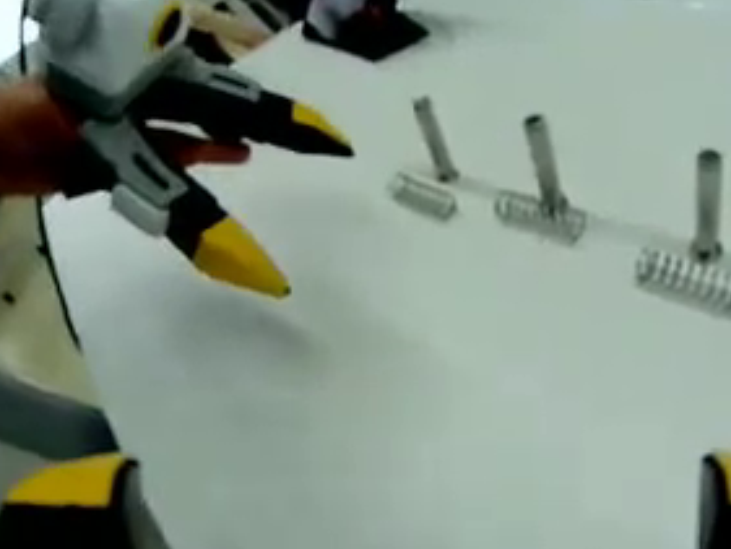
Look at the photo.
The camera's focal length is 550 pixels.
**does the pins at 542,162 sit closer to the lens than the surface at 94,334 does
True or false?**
true

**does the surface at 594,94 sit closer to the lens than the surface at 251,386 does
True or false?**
false

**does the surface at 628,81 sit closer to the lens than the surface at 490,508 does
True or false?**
false

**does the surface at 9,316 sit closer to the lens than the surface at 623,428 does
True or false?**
false

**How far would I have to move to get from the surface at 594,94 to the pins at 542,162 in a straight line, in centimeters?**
13.2

